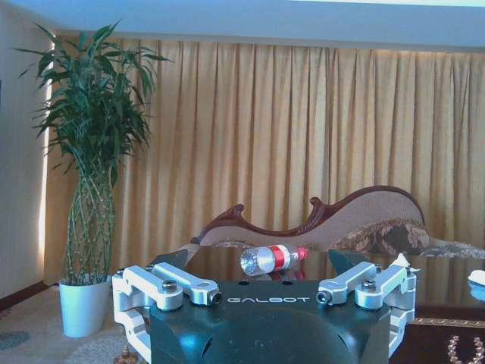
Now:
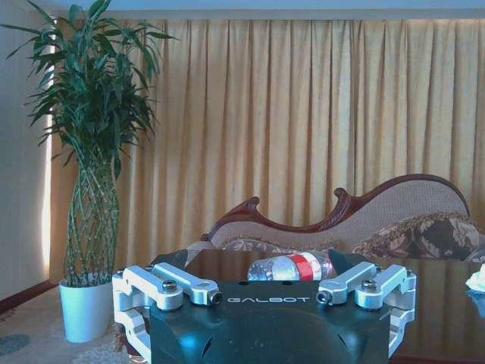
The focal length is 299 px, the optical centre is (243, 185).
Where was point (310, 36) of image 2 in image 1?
[290, 59]
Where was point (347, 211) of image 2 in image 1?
[321, 218]
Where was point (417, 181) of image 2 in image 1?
[381, 192]
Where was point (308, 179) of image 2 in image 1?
[287, 188]
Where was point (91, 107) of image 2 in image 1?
[93, 121]
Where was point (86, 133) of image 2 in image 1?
[88, 145]
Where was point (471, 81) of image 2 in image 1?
[429, 105]
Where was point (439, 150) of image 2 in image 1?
[403, 164]
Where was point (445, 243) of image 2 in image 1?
[401, 245]
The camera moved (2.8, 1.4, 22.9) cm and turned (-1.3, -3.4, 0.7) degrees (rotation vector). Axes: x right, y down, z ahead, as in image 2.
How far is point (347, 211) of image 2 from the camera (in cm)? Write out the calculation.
Match in image 1: (321, 218)
Lens distortion: small
With the camera's turn undone = (321, 218) rotated by (1.3, 3.4, -0.7) degrees = (340, 211)
Disparity in x = 340 - 347 = -7 px, too small to triangulate
Estimated depth ≈ 190.1 cm
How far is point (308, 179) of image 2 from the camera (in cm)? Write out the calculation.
Match in image 1: (287, 188)
Lens distortion: small
With the camera's turn undone = (287, 188) rotated by (1.3, 3.4, -0.7) degrees = (305, 181)
Disparity in x = 305 - 308 = -3 px, too small to triangulate
Estimated depth ≈ 242.9 cm
